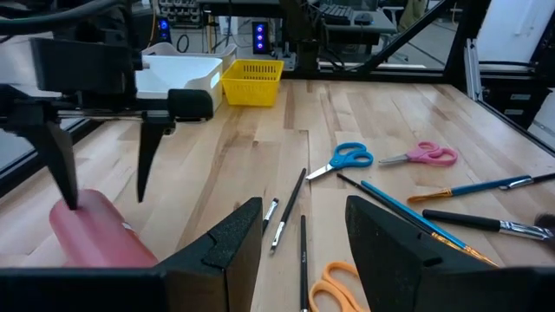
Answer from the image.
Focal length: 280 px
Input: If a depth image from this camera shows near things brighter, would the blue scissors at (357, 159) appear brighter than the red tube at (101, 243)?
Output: no
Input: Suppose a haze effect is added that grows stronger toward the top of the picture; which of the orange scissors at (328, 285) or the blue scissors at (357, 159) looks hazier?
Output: the blue scissors
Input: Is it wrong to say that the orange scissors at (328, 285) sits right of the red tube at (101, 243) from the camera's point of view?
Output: no
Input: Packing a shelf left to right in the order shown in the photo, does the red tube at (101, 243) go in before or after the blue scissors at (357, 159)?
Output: before
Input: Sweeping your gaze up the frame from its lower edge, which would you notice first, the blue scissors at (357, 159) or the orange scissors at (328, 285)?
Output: the orange scissors
